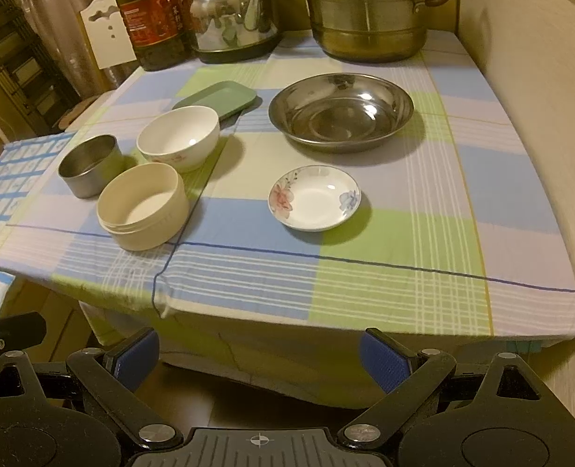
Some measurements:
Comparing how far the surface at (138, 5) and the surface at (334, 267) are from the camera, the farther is the surface at (138, 5).
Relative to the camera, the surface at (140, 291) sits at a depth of 36.7 centimetres.
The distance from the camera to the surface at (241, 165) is 48.3 centimetres.
